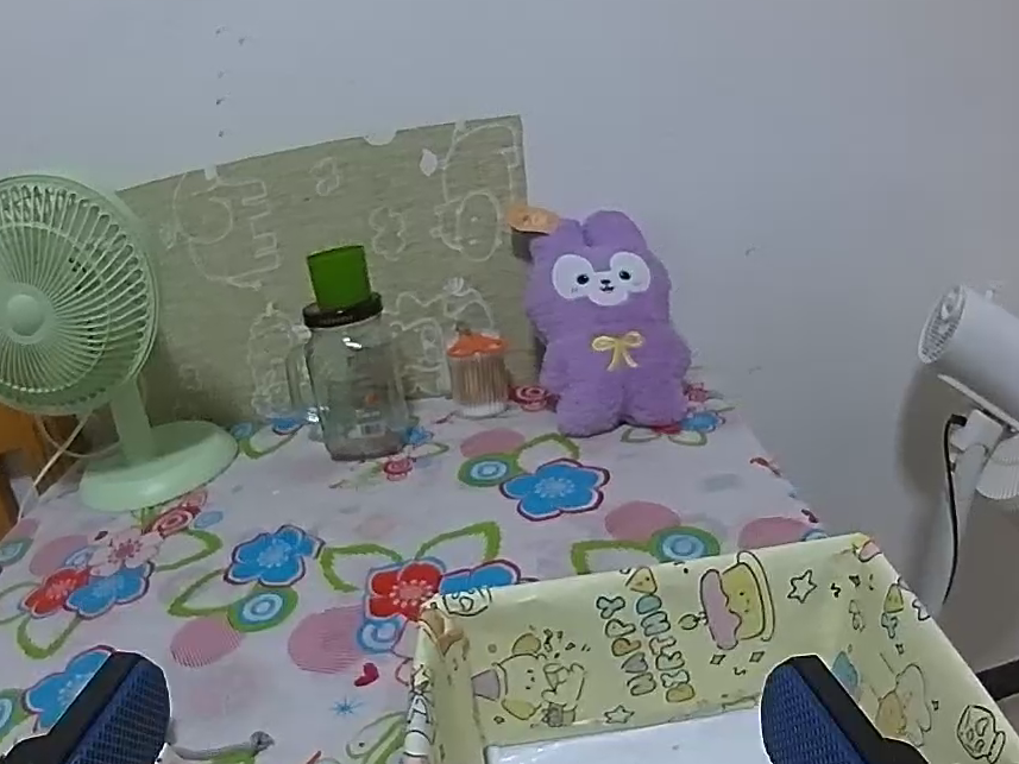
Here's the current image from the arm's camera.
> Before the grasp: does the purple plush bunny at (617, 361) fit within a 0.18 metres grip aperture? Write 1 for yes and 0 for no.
1
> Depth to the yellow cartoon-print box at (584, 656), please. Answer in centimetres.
29.6 centimetres
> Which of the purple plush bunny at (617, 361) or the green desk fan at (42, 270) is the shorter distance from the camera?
the green desk fan
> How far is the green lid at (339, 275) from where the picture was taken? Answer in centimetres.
60.8 centimetres
